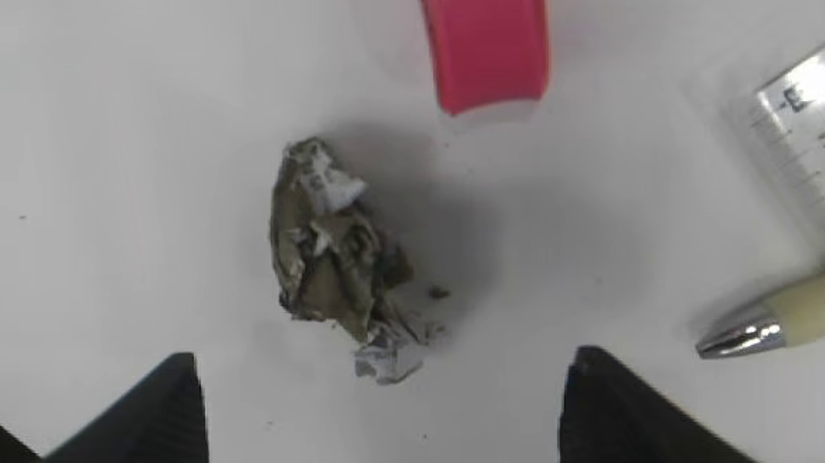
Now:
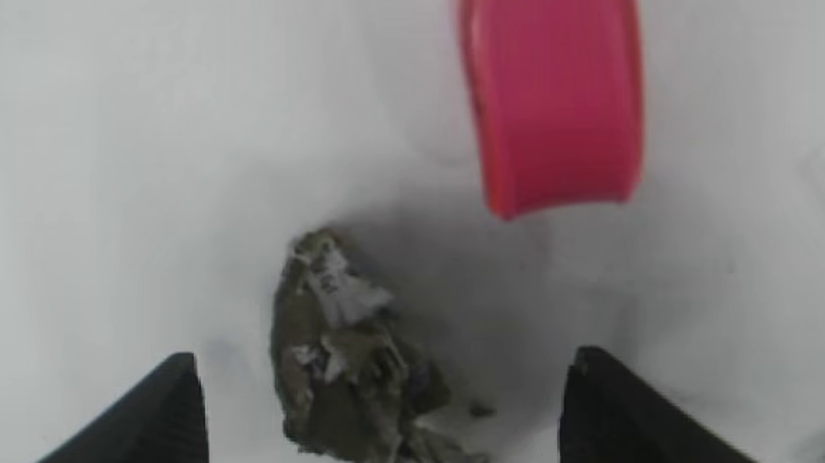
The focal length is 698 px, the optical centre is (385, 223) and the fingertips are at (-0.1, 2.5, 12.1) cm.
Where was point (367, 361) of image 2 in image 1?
[347, 236]
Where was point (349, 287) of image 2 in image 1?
[333, 180]
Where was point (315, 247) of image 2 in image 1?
[305, 150]
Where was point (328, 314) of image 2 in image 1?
[315, 205]
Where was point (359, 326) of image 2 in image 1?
[340, 213]
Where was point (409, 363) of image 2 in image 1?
[380, 243]
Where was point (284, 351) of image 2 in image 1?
[281, 233]
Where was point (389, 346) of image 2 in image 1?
[364, 224]
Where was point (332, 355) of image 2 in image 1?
[319, 234]
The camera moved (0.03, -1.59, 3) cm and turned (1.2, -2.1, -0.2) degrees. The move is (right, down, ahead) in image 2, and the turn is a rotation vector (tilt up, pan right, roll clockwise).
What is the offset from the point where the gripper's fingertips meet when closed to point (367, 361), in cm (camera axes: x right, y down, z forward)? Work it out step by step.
In image 1: (347, 236)
Lens distortion: small
With the camera's turn undone = (347, 236) rotated by (-1.2, 2.1, 0.2) degrees = (373, 251)
Shift in y = 251 - 361 = -110 px
Pixels from centre = 251 - 223 = 28 px
Depth = (focal length * move down - pixels from centre * move ahead) / shift = (698 * (-1.59) - 28 * 3) / (-110) = (-1109.82 - 84) / (-110) = -1193.82 / (-110) = 10.9 cm
Right of the camera = (x - centre x) * depth / focal length = (367 - 385) * 10.9 / 698 = -0.3 cm
Down from the camera = (y - centre y) * depth / focal length = (361 - 223) * 10.9 / 698 = 2.2 cm
Offset = (right, down, depth) - fingertips = (-0.3, 2.2, 10.9) - (-0.1, 2.5, 12.1) = (-0.2, -0.3, -1.2) cm
Between the fingers? yes
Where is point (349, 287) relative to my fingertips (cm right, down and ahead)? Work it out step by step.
In image 1: (333, 180)
Lens distortion: small
With the camera's turn undone = (333, 180) rotated by (-1.2, 2.1, 0.2) degrees = (359, 195)
Shift in y = 195 - 287 = -92 px
Pixels from centre = 195 - 223 = -28 px
Depth = (focal length * move down - pixels from centre * move ahead) / shift = (698 * (-1.59) - (-28) * 3) / (-92) = (-1109.82 - (-84)) / (-92) = -1025.82 / (-92) = 11.2 cm
Right of the camera = (x - centre x) * depth / focal length = (349 - 385) * 11.2 / 698 = -0.6 cm
Down from the camera = (y - centre y) * depth / focal length = (287 - 223) * 11.2 / 698 = 1.0 cm
Offset = (right, down, depth) - fingertips = (-0.6, 1.0, 11.2) - (-0.1, 2.5, 12.1) = (-0.5, -1.5, -0.9) cm
Between the fingers? maybe
